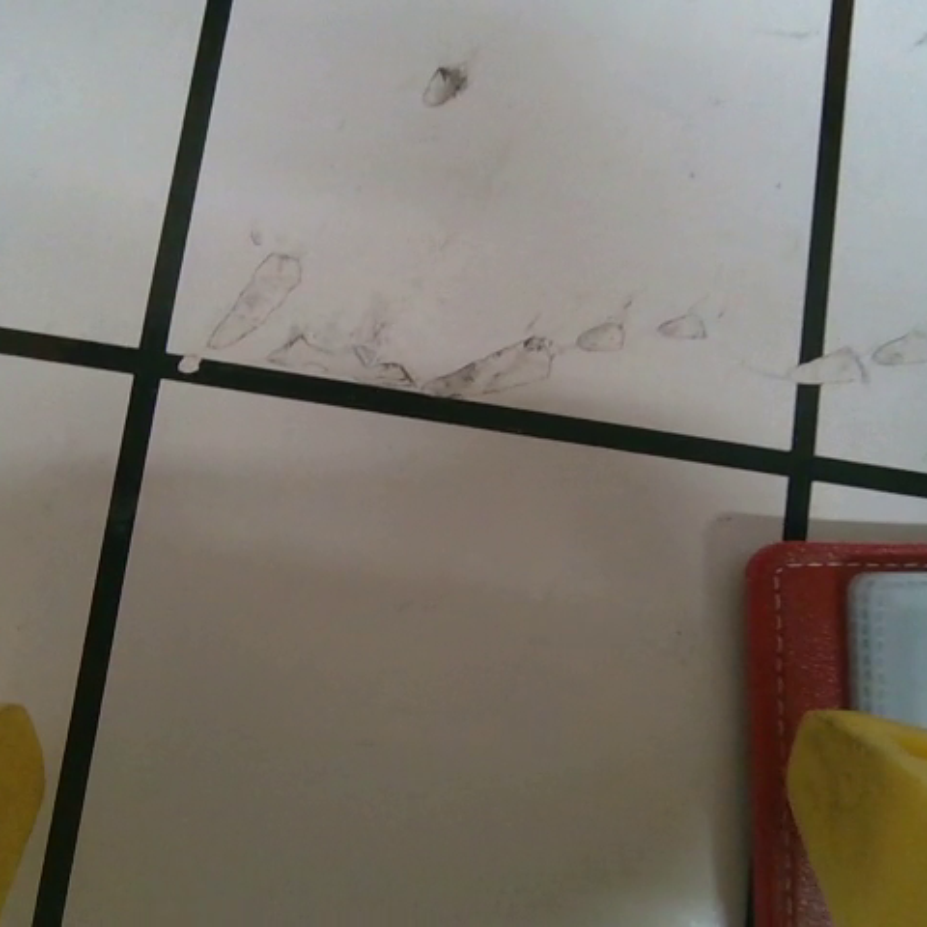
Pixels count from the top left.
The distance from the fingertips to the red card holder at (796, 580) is 6.2 cm.
